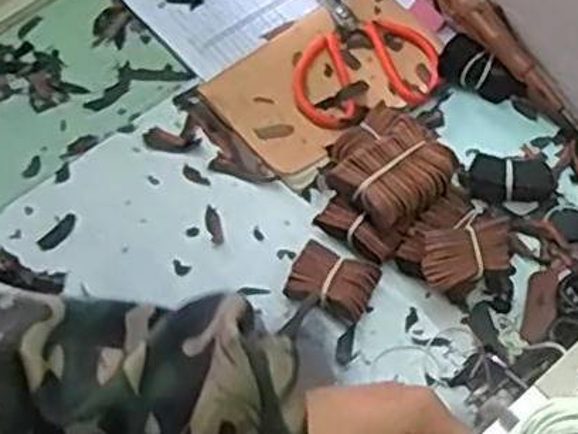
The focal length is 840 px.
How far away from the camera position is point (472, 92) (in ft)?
2.464

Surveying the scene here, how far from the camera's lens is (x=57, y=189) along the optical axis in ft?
2.534

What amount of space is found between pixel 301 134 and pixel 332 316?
0.565ft

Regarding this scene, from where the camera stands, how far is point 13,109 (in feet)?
2.711

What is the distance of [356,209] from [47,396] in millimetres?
355

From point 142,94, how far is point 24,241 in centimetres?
16.5

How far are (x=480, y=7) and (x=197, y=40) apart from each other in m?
0.272

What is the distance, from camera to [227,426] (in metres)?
0.394

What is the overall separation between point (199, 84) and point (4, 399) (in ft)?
1.511

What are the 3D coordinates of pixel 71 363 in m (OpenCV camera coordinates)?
(-0.092, 0.065, 0.397)

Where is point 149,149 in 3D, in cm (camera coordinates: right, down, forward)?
(-11.7, -5.8, 77.7)

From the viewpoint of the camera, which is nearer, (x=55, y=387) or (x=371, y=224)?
(x=55, y=387)

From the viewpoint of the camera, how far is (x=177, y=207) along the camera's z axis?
2.454 ft

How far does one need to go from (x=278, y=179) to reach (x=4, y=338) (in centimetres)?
37.8

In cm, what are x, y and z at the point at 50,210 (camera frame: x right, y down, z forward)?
(-19.3, -0.5, 76.3)

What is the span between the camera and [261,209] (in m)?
0.735

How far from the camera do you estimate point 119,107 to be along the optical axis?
2.645 feet

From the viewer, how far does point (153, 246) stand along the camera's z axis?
0.734 metres

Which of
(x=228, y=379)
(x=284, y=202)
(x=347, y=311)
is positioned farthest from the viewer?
(x=284, y=202)

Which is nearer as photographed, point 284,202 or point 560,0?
point 560,0

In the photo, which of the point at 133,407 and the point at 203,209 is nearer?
the point at 133,407

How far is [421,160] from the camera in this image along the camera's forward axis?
67.4 cm

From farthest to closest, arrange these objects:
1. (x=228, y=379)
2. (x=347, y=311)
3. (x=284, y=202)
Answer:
(x=284, y=202) > (x=347, y=311) > (x=228, y=379)
